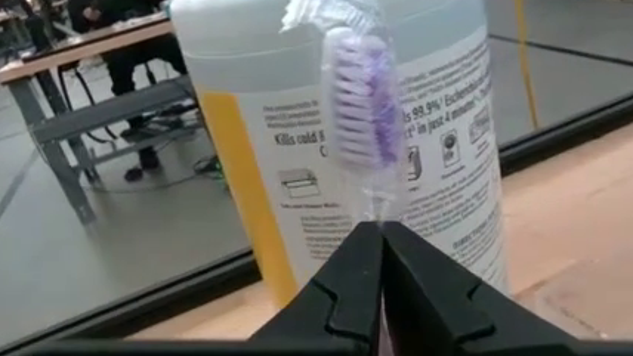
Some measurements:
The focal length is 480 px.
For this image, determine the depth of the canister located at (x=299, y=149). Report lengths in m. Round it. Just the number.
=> 0.14
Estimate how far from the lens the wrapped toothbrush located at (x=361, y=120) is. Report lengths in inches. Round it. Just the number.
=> 5
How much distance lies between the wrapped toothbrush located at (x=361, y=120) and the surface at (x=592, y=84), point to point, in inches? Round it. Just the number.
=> 111
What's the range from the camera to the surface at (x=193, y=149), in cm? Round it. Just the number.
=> 304
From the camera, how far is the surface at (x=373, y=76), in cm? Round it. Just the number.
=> 11
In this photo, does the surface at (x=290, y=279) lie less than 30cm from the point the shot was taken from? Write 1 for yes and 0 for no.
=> 1
